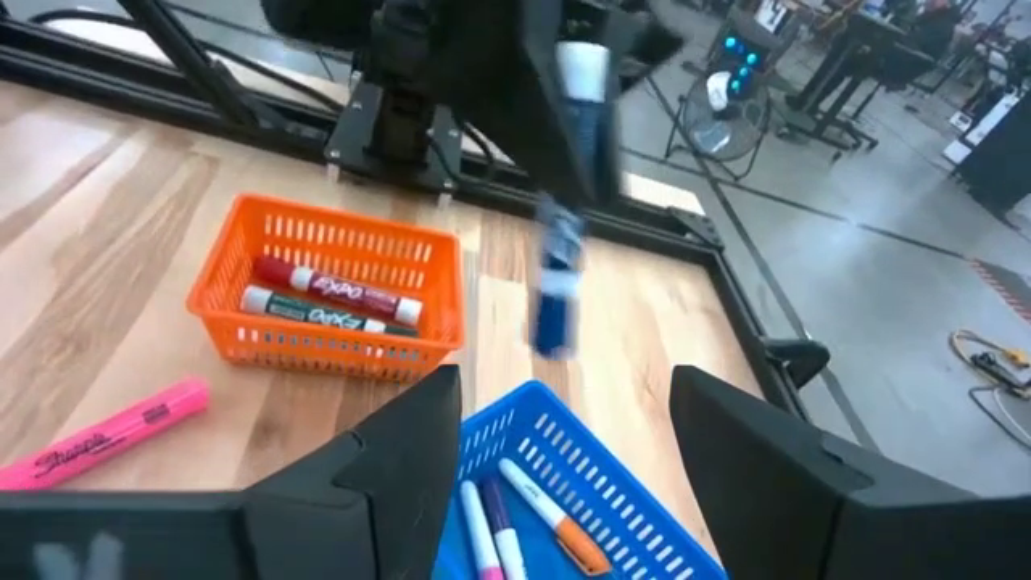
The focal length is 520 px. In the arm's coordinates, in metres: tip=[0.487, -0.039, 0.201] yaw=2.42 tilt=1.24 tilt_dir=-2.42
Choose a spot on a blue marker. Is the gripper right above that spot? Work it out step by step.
Blue marker: pixel (554, 265)
Going straight down, the gripper lands: below the image
Error right in the image ≈ 0.013 m
Error up in the image ≈ 0.076 m
Image right, in the arm's axes = (cos(yaw), sin(yaw)) = (cos(2.42), sin(2.42)) = (-0.751, 0.661)
Image up, in the arm's axes = (-sin(yaw), cos(yaw)) = (-0.661, -0.751)
Move = error right × image right + error up × image up = 0.013 × (-0.751, 0.661) + 0.076 × (-0.661, -0.751) = (-0.060, -0.048) m
Goal = tip + move = (0.487, -0.039) + (-0.060, -0.048) = (0.427, -0.087) m
Distance to move = √((-0.060)² + (-0.048)²) = 0.077 m
Lined up (within 0.02 m)? 0.077 ≥ 0.02, so no
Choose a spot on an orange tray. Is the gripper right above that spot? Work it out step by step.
Orange tray: pixel (331, 298)
Going straight down, the gripper lands: below the image
Error right in the image ≈ -0.074 m
Error up in the image ≈ 0.205 m
Image right, in the arm's axes = (cos(yaw), sin(yaw)) = (cos(2.42), sin(2.42)) = (-0.751, 0.661)
Image up, in the arm's axes = (-sin(yaw), cos(yaw)) = (-0.661, -0.751)
Move = error right × image right + error up × image up = -0.074 × (-0.751, 0.661) + 0.205 × (-0.661, -0.751) = (-0.080, -0.203) m
Goal = tip + move = (0.487, -0.039) + (-0.080, -0.203) = (0.407, -0.242) m
Distance to move = √((-0.080)² + (-0.203)²) = 0.218 m
Lined up (within 0.02 m)? 0.218 ≥ 0.02, so no
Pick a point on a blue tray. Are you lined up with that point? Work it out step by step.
Blue tray: pixel (540, 468)
Going straight down, the gripper lands: below the image
Error right in the image ≈ 0.079 m
Error up in the image ≈ 0.104 m
Image right, in the arm's axes = (cos(yaw), sin(yaw)) = (cos(2.42), sin(2.42)) = (-0.751, 0.661)
Image up, in the arm's axes = (-sin(yaw), cos(yaw)) = (-0.661, -0.751)
Move = error right × image right + error up × image up = 0.079 × (-0.751, 0.661) + 0.104 × (-0.661, -0.751) = (-0.128, -0.026) m
Goal = tip + move = (0.487, -0.039) + (-0.128, -0.026) = (0.359, -0.065) m
Distance to move = √((-0.128)² + (-0.026)²) = 0.131 m
Lined up (within 0.02 m)? 0.131 ≥ 0.02, so no
